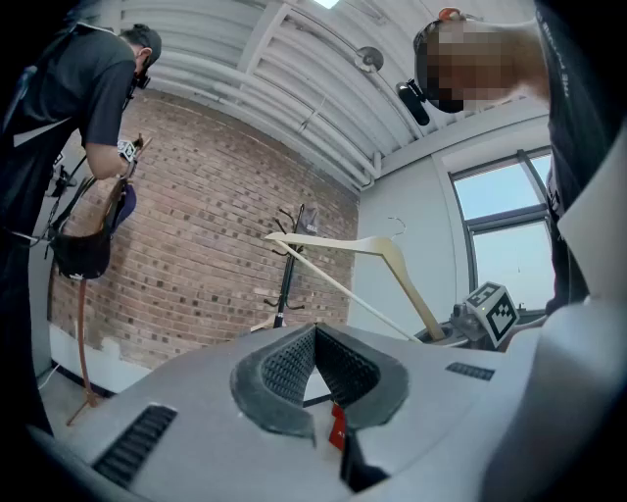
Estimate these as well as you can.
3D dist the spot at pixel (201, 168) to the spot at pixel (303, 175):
1.0 meters
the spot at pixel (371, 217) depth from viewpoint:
1.8 meters
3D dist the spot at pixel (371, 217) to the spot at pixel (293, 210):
1.0 meters
